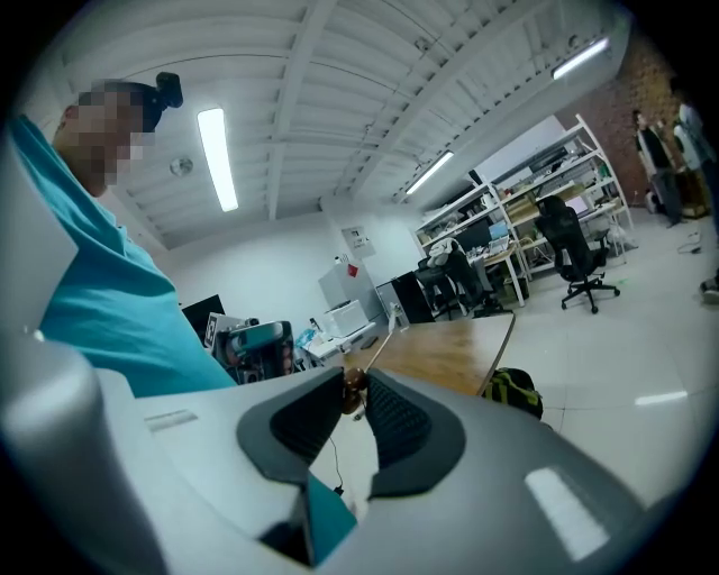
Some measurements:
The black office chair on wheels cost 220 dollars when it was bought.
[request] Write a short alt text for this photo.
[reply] A fisheye view past a gripper's dark jaws into a bright white workshop with people in it.
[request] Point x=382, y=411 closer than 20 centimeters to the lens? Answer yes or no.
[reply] Yes.
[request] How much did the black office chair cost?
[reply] 220 dollars
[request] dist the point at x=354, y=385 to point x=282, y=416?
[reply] approx 5.3 centimeters
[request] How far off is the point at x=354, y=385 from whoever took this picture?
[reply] Somewhere near 9.7 centimeters.
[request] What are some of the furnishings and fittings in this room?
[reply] Wooden-topped table, office chair, shelves, ceiling lights
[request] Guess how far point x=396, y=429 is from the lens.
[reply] Point x=396, y=429 sits about 7.0 centimeters away.
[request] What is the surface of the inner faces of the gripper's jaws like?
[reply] Black and textured with small ridges
